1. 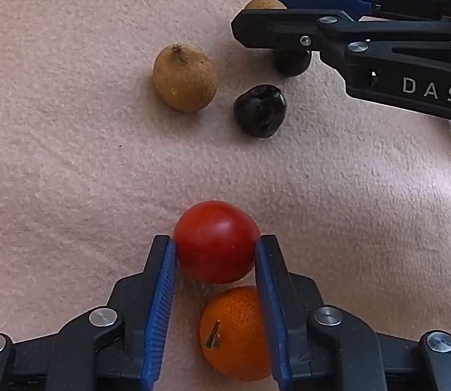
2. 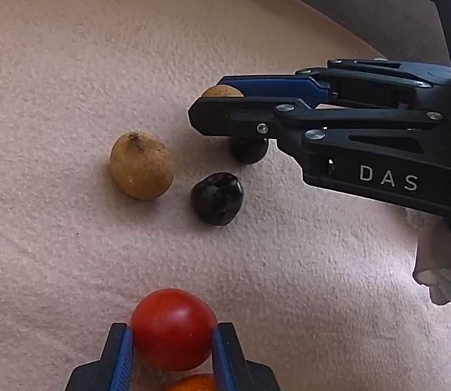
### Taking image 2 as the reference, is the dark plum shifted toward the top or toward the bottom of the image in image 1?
toward the top

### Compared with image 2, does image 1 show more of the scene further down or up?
down

